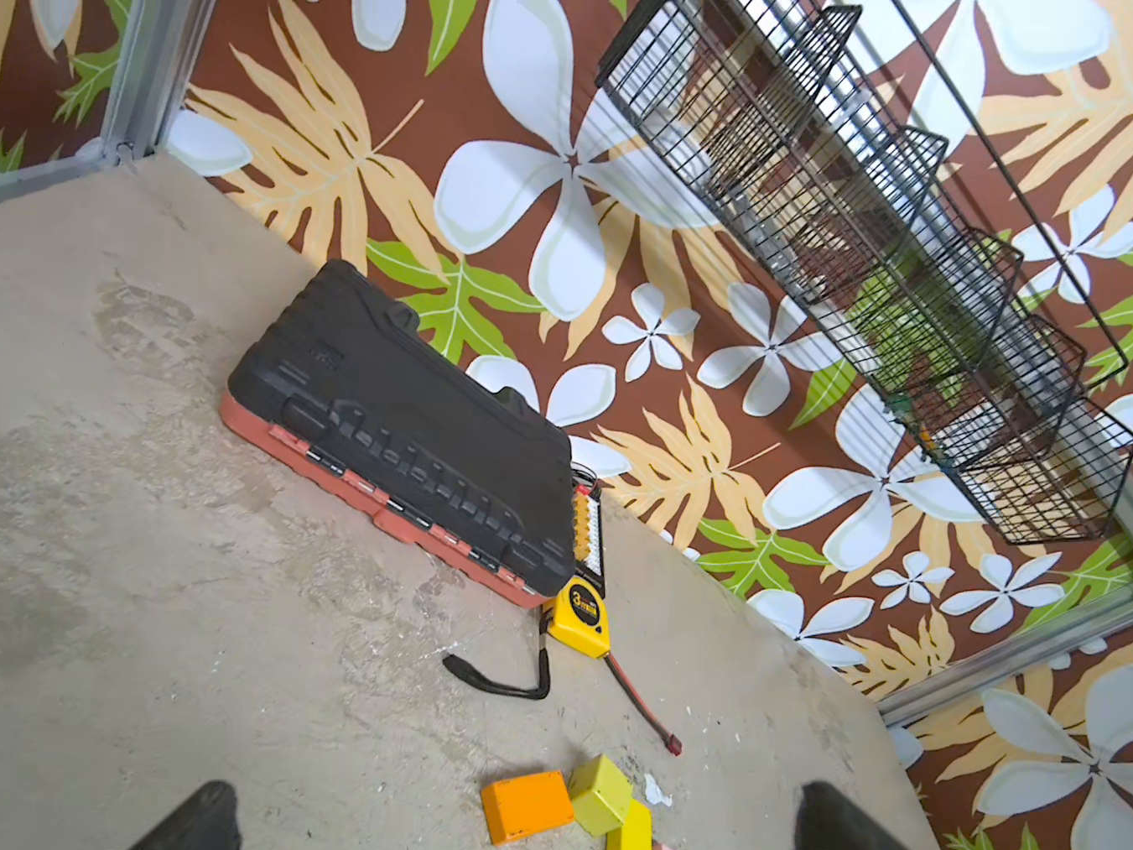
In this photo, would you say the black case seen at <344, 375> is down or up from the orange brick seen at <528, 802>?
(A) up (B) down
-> A
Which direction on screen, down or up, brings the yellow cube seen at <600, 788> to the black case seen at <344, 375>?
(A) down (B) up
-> B
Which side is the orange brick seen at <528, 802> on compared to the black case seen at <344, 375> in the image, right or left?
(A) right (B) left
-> A
